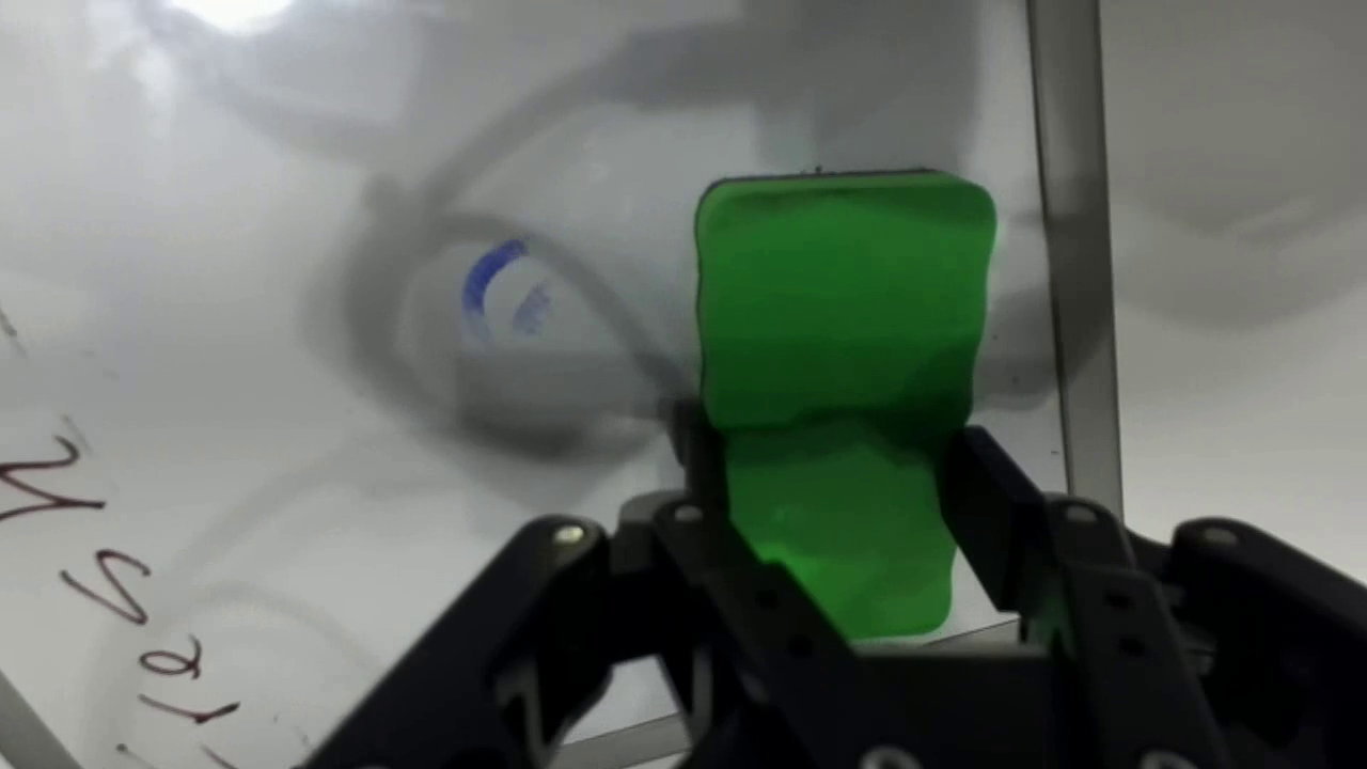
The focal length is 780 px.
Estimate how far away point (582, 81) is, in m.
0.148
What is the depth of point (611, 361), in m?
0.171
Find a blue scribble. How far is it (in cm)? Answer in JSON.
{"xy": [500, 257], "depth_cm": 16.0}
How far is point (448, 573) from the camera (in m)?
0.188
